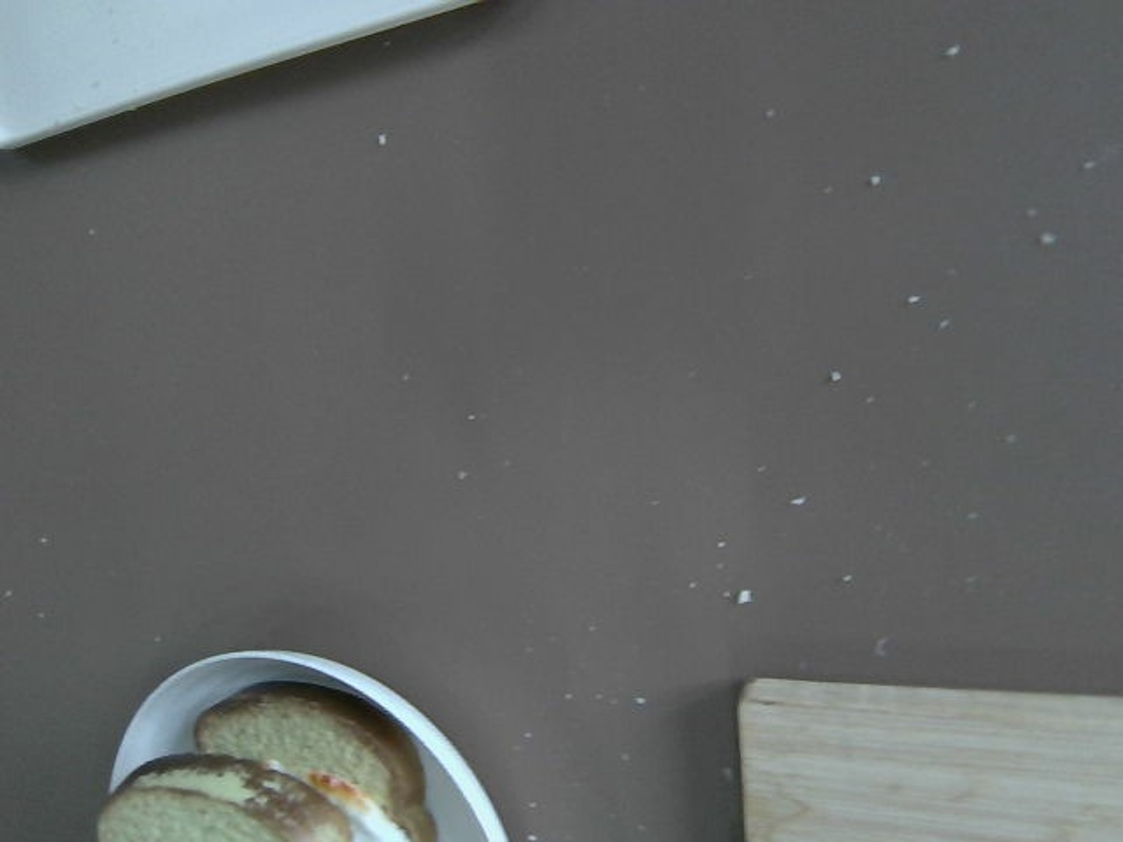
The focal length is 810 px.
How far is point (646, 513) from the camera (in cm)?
27.2
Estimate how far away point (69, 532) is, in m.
0.39
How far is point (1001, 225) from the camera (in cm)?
22.0
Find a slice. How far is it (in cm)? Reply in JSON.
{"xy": [329, 737], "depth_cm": 29.3}
